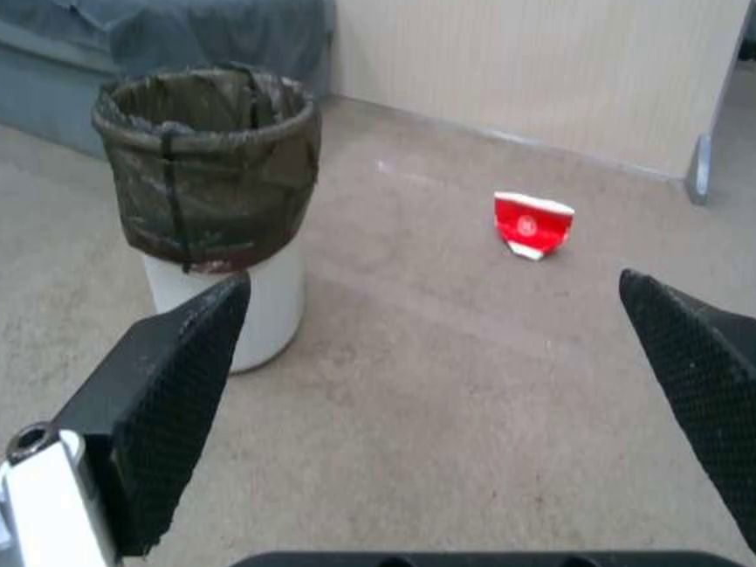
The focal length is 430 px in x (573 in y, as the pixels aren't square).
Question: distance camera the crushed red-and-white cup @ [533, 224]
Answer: It's 32.2 in away.

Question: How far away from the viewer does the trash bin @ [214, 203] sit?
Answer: Approximately 15.9 in.

